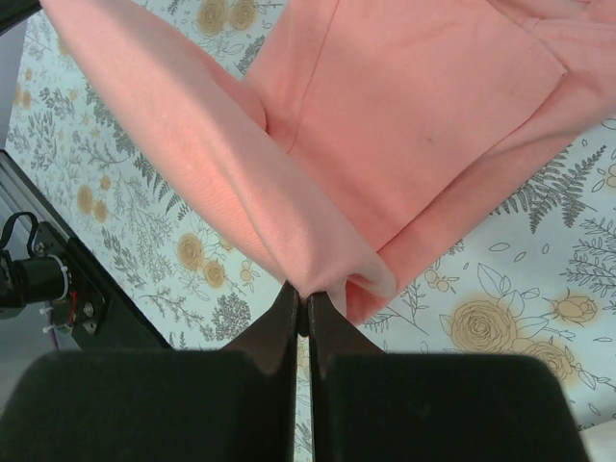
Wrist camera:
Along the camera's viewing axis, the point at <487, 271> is 0.252 meters out.
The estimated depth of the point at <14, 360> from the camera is 0.630 meters.
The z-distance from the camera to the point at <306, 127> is 0.306 meters.
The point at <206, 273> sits 0.394 meters from the camera.
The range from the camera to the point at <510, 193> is 0.240 meters.
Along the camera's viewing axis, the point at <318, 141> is 0.301 meters out.
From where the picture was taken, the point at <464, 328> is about 0.262 meters away.
